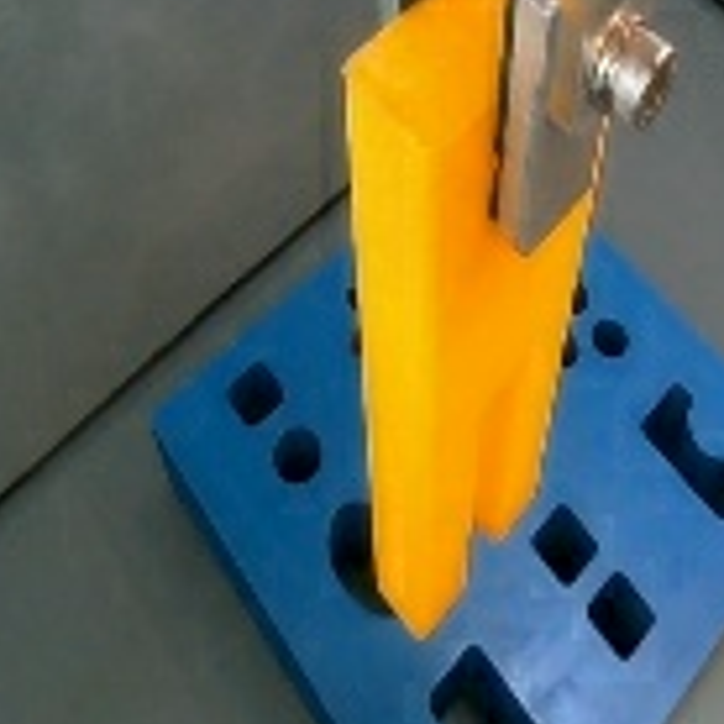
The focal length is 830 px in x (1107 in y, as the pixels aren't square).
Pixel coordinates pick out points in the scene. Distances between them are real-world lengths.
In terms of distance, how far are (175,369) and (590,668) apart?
252 millimetres

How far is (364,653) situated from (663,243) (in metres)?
0.281

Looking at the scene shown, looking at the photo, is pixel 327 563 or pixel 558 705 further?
pixel 327 563

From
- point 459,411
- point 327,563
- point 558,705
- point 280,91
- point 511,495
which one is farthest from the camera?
point 280,91

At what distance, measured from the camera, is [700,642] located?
0.341m

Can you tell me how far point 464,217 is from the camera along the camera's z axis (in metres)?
0.138

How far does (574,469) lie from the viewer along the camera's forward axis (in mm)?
377

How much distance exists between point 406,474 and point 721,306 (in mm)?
355

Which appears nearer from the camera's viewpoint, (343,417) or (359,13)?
(343,417)

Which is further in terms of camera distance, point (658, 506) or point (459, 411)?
point (658, 506)

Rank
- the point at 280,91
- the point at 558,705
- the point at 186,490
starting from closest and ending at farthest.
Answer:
1. the point at 558,705
2. the point at 186,490
3. the point at 280,91

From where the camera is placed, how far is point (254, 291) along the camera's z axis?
48.5cm

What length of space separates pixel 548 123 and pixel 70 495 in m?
0.369

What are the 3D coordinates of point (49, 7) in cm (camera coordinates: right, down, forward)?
(-15.0, -12.8, 40.1)

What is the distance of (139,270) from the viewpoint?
0.452 meters

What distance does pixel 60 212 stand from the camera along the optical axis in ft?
1.385

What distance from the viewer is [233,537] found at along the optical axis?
0.368 m

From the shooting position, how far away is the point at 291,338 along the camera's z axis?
1.354 ft

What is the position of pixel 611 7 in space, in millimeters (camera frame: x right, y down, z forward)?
(33, -36, 106)

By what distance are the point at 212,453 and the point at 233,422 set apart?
15 millimetres

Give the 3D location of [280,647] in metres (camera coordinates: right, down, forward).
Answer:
(-0.034, 0.092, 0.363)

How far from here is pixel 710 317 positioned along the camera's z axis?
0.471m

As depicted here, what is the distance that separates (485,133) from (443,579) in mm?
126
